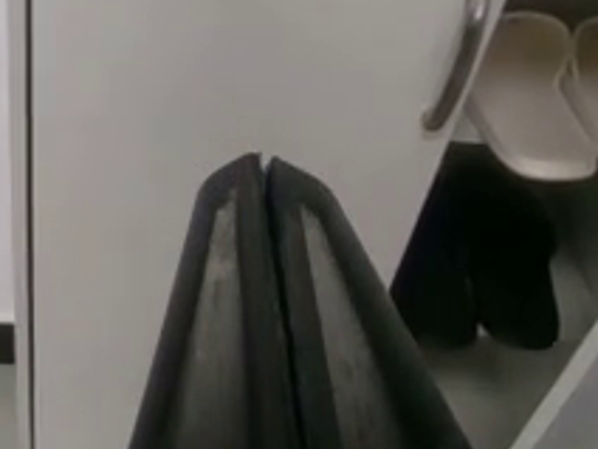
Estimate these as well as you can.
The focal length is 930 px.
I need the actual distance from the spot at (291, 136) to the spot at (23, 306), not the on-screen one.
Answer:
~15.1 cm
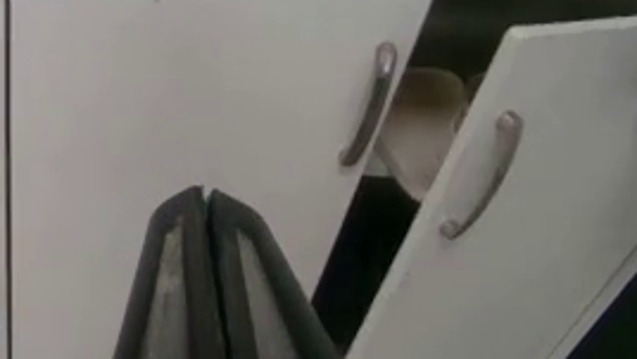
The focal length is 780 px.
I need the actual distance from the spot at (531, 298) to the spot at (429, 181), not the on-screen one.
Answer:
~10.2 cm
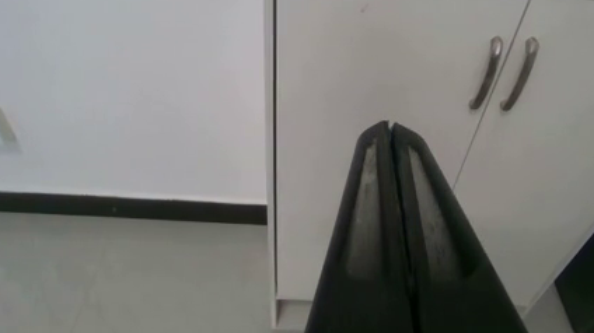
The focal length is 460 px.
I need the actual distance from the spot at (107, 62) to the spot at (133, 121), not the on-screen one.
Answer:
~9.3 cm
